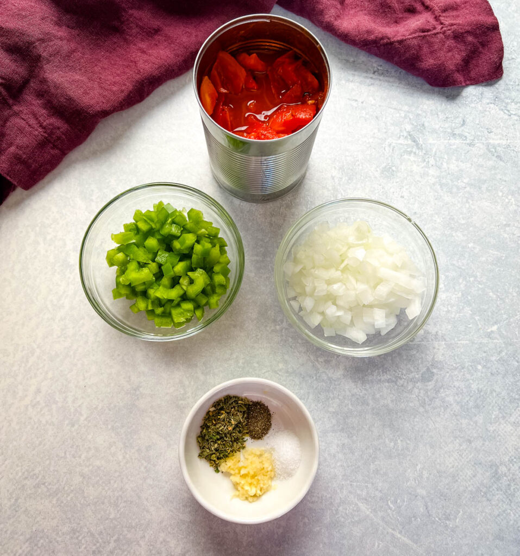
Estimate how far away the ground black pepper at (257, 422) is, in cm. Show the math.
Edge pixels: (259, 401), (259, 439)
True span ≈ 2.7 cm
Span in the image = 439 - 401 = 38 px
Focal length ≈ 730 px
Distance = focal length · true span / span in the image = 730 · 2.7 / 38 = 51.9 cm
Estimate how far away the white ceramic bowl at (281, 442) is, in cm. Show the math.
Edge pixels: (248, 377), (248, 524)
True span ≈ 9.9 cm
Span in the image = 524 - 377 = 147 px
Distance = focal length · true span / span in the image = 730 · 9.9 / 147 = 49.2 cm
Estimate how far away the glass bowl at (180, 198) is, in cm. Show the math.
Edge pixels: (79, 262), (244, 262)
True span ≈ 11.7 cm
Span in the image = 244 - 79 = 165 px
Distance = focal length · true span / span in the image = 730 · 11.7 / 165 = 51.8 cm
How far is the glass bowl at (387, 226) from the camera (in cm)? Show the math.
Edge pixels: (274, 276), (439, 276)
True span ≈ 11.6 cm
Span in the image = 439 - 274 = 165 px
Distance = focal length · true span / span in the image = 730 · 11.6 / 165 = 51.3 cm
